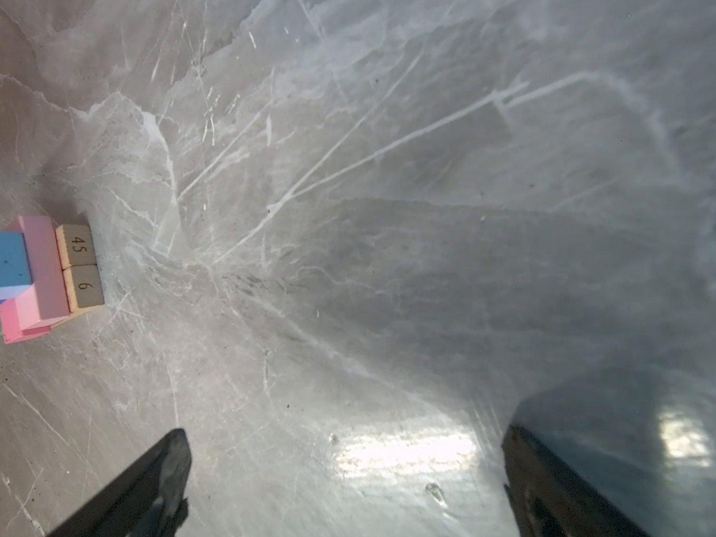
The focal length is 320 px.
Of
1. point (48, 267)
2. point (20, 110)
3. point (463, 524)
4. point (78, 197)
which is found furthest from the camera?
point (20, 110)

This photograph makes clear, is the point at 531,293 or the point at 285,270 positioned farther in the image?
the point at 285,270

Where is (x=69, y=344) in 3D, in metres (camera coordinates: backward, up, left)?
(-0.222, -0.051, 0.207)

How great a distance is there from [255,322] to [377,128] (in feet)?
0.303

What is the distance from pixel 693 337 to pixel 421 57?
103 mm

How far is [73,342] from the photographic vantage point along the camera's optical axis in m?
0.220

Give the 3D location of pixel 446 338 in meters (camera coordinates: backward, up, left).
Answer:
(-0.106, -0.021, -0.029)

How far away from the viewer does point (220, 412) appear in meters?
0.157

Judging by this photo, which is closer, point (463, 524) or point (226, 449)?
point (463, 524)

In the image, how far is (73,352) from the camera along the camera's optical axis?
0.221 m

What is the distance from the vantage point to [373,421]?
0.120m

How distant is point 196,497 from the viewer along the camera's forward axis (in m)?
0.170

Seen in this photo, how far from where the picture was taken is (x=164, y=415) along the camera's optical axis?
0.177m

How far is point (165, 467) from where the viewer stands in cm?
8.1

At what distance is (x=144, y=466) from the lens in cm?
7.6

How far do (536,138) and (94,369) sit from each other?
0.274 m

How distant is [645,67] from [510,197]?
40 mm

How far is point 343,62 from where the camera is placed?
0.377 ft

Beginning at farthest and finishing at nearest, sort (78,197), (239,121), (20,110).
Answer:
(20,110)
(78,197)
(239,121)

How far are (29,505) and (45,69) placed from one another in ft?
1.130

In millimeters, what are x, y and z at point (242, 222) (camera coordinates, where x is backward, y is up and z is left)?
(-142, 19, 52)

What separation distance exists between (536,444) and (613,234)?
0.055 meters

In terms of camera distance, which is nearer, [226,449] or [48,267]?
[226,449]
